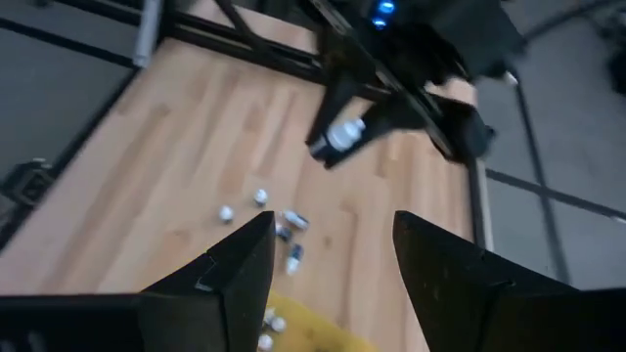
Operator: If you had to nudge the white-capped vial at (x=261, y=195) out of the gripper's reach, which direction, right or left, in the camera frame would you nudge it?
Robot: left
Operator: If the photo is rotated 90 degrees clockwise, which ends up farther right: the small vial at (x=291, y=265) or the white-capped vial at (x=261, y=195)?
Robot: the white-capped vial
